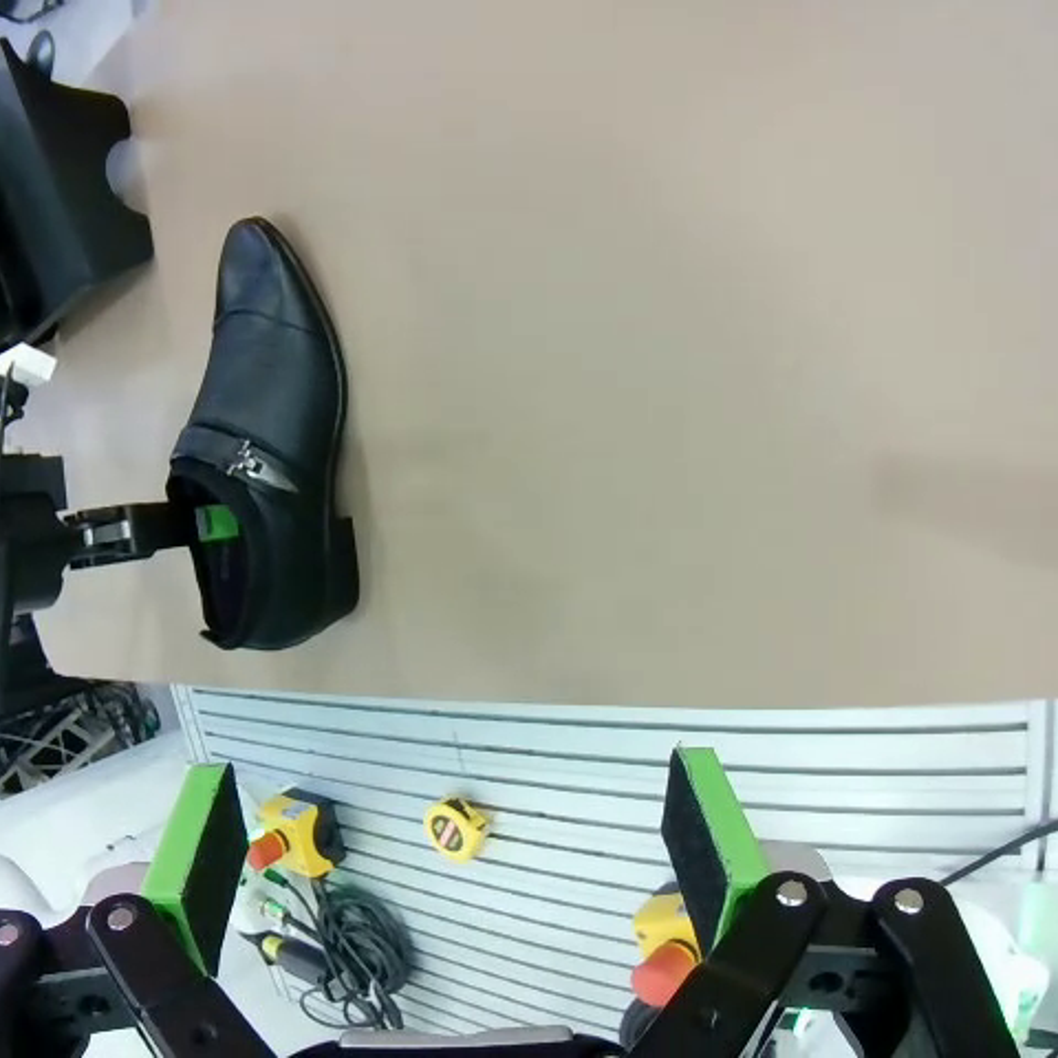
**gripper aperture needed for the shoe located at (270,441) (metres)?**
roughly 0.105 metres

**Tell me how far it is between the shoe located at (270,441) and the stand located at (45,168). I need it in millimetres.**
Estimated: 323 millimetres.

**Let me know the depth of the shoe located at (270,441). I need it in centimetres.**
46.7 centimetres or so.

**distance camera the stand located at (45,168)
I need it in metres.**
Its depth is about 0.532 metres.

